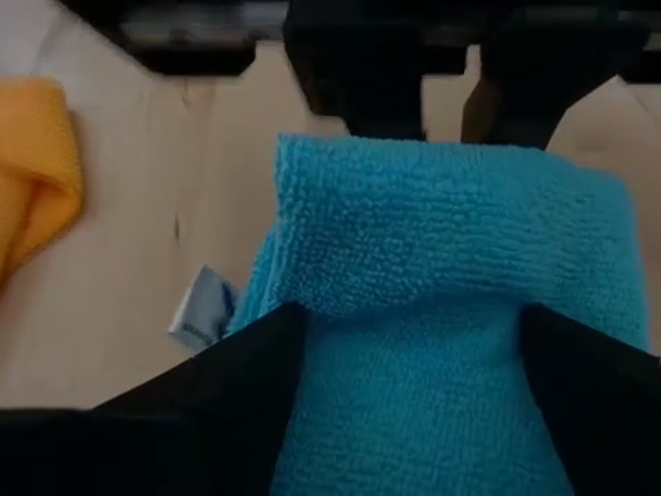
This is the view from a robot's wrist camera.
what correction lines the end effector up with the orange microfiber towel at [7, 156]? horizontal and vertical
Give it in m.
0.130 to the left, 0.036 up
you need to point at the sky-blue microfiber towel at [433, 234] - up or down in your camera picture?
up
how far ahead of the gripper tips is the orange microfiber towel at [7, 156] along its axis
Give it in m. Number only.
0.047
So how far away from us is the sky-blue microfiber towel at [433, 234] in this picture, in m? Number only.
0.096
